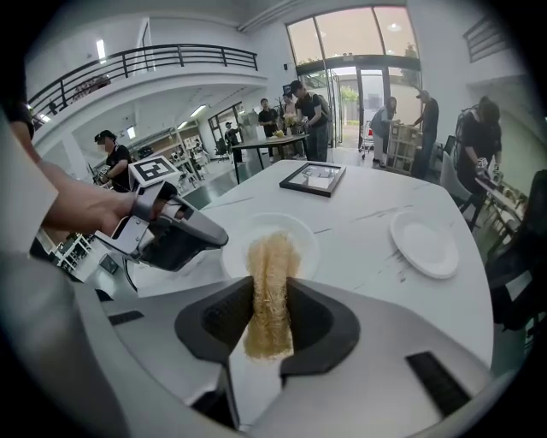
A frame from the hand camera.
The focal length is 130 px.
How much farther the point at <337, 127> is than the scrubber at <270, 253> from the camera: 3.11 m.
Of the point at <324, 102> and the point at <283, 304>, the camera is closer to the point at <283, 304>.
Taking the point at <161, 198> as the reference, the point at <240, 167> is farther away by 3.39 m.
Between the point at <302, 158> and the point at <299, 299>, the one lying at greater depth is the point at <302, 158>.
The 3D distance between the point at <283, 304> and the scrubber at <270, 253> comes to 0.04 m.
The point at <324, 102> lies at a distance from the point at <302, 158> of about 1.64 m.
